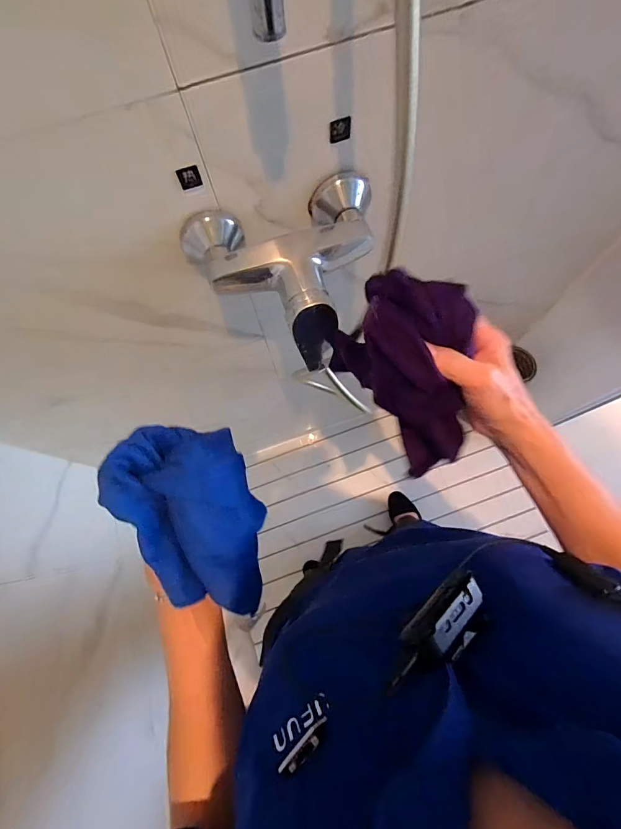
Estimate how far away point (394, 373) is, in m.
0.321
